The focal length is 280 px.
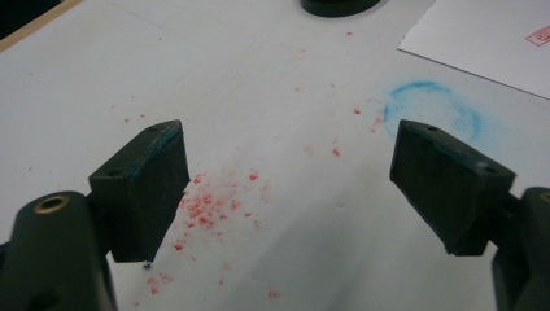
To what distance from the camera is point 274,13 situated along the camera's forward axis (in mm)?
229

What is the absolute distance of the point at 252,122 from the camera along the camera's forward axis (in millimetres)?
171

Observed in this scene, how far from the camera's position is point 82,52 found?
263mm

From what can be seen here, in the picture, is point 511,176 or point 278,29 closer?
point 511,176

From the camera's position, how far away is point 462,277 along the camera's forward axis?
107 mm

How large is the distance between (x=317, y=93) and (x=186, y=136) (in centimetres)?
8.6

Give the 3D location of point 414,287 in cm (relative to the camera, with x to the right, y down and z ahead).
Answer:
(5.4, 5.1, 10.9)

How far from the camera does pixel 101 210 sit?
7.1cm

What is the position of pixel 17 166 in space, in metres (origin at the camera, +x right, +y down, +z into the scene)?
(-0.180, 0.007, 0.195)

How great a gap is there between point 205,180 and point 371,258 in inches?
3.63

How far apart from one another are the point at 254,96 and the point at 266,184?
65 mm

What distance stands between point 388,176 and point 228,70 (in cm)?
13.2

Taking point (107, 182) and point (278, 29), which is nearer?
point (107, 182)

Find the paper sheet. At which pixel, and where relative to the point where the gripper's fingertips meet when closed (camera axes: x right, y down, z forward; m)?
(492, 44), offset (0.123, -0.061, 0.056)

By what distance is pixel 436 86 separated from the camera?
6.18 inches

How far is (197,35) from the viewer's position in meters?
0.24

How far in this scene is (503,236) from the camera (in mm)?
69

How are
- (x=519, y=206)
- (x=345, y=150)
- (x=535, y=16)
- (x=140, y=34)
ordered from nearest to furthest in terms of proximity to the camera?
(x=519, y=206) < (x=345, y=150) < (x=535, y=16) < (x=140, y=34)
